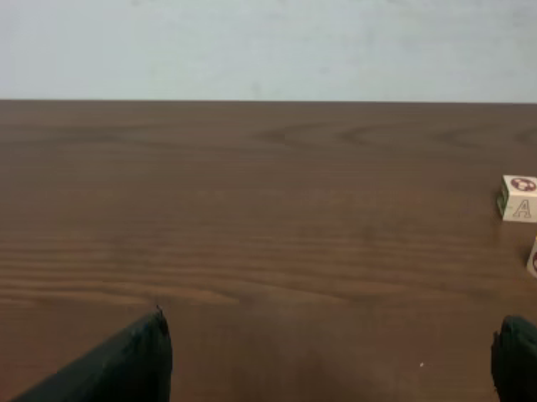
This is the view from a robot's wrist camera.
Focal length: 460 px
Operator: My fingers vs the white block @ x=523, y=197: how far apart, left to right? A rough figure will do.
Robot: 16 cm to the right
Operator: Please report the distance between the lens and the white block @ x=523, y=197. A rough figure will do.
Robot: 39 cm
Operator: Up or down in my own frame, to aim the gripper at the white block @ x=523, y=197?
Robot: down
